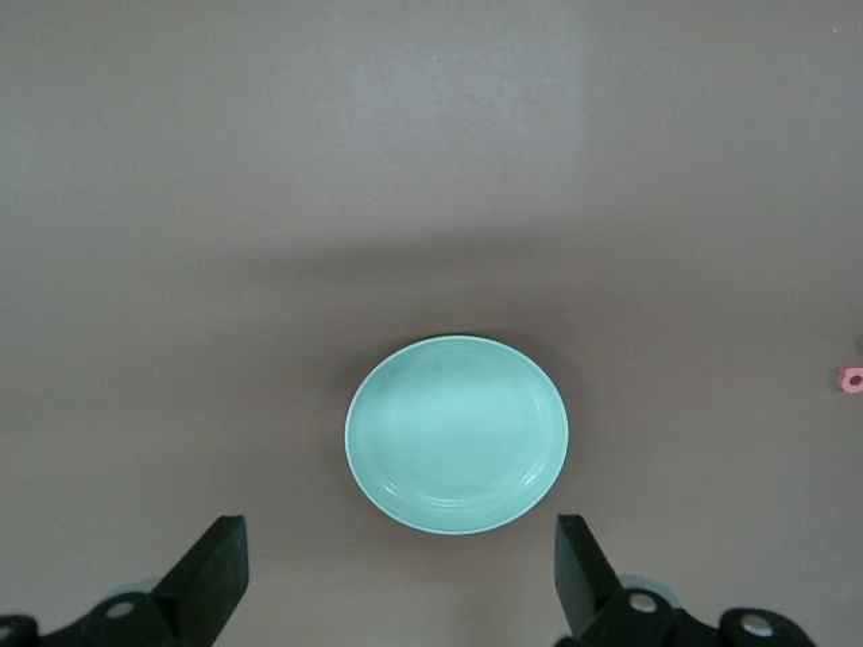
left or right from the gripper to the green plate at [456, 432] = Right
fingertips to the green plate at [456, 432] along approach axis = 31.5 centimeters
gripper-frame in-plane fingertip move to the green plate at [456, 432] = 2.9 centimeters right, 6.0 centimeters down
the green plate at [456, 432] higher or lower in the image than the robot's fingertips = Higher
